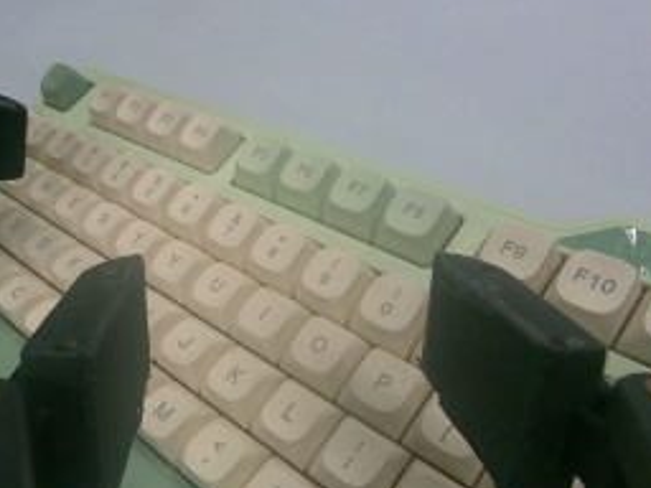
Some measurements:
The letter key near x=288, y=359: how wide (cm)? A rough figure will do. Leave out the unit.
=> 2
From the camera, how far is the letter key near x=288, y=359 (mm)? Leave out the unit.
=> 146
